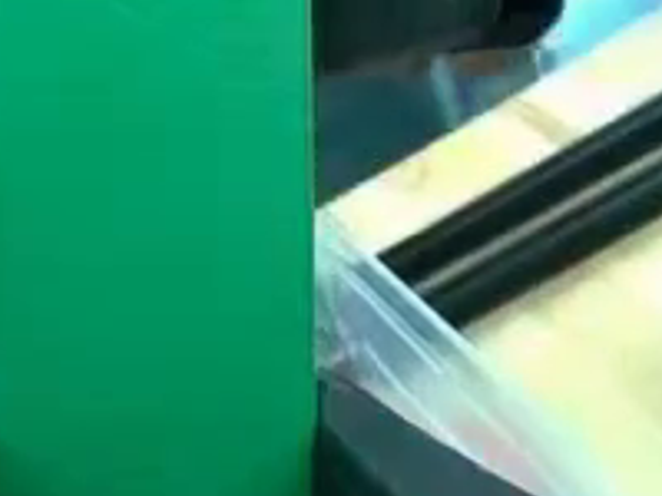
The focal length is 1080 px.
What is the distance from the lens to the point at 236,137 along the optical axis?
0.09 metres

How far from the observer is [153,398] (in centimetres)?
9.1

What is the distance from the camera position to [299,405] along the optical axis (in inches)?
3.78

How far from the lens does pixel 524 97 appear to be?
2.562 feet

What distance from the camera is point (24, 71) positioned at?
8.7 centimetres

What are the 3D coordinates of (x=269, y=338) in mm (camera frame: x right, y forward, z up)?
(-5, 94, -8)

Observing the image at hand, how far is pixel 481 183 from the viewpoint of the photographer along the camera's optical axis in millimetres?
717

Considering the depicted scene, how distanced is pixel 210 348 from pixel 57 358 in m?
0.01

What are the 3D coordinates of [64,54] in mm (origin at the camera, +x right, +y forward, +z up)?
(-22, 88, 16)

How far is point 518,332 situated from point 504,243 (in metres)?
0.07

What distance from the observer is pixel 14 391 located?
0.286 ft

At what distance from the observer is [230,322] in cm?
9.3

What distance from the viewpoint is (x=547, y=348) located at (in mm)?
580

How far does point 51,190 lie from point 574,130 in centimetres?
65.9

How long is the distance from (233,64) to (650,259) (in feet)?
1.77

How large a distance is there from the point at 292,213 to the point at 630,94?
26.33 inches

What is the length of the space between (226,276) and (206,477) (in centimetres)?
1.7

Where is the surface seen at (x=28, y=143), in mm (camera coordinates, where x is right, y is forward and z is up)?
(-25, 88, 9)
